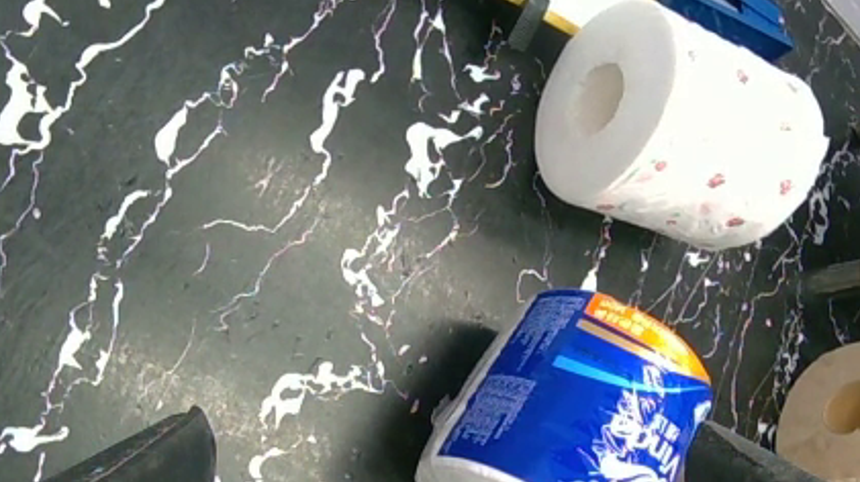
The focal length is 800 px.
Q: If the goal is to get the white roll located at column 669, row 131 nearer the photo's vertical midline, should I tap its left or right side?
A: right
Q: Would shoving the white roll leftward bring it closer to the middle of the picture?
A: yes
